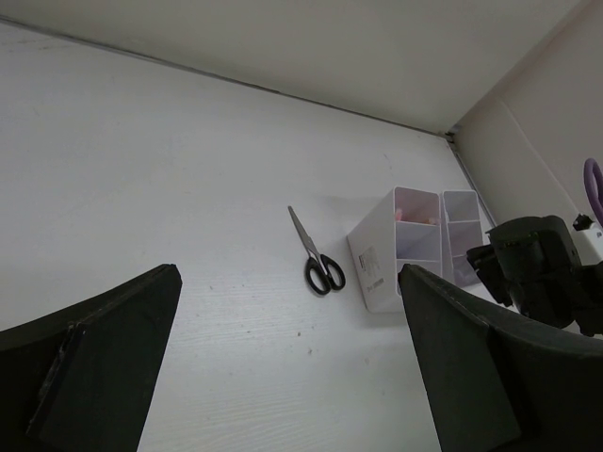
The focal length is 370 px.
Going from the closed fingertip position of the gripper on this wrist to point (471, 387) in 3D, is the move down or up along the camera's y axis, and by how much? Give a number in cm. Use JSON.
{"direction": "down", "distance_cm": 2.2}

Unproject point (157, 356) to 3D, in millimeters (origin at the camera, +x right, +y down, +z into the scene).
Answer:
(-51, 44, 128)

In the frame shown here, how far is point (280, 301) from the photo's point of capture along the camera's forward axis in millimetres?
504

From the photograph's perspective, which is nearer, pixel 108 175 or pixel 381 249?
pixel 108 175

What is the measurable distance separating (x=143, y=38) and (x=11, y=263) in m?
0.428

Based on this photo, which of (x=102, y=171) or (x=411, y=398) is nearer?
(x=102, y=171)

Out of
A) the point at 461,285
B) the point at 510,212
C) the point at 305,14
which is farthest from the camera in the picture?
the point at 510,212

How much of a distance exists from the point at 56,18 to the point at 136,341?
66.5 centimetres

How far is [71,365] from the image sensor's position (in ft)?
0.267

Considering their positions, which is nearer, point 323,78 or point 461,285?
point 461,285

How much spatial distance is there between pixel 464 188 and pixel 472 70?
27.3 centimetres

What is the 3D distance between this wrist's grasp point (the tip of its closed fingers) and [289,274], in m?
0.387

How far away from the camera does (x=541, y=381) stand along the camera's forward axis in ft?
0.204

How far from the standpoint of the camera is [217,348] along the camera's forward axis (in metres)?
0.432

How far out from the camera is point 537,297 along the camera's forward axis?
39.1 centimetres

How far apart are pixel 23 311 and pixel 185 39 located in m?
0.496

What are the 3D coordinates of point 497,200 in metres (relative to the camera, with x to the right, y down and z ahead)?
(0.493, -0.080, 0.932)

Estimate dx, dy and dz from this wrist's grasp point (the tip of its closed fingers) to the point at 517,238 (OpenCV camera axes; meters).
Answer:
(0.231, -0.009, 0.237)

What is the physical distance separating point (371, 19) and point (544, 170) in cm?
52.3

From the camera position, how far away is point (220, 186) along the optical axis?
0.559 metres

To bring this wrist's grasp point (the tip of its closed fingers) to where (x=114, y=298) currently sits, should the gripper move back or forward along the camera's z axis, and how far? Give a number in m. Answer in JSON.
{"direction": "back", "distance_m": 0.045}

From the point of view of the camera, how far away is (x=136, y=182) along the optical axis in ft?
1.626

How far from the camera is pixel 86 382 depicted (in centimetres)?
8.7

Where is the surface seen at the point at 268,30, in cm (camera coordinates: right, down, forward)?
(-6.4, -35.6, 64.8)

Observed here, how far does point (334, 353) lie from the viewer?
1.648ft

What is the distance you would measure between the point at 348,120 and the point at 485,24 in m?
0.326

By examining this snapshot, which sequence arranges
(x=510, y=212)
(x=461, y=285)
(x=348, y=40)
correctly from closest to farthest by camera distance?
(x=461, y=285) < (x=348, y=40) < (x=510, y=212)
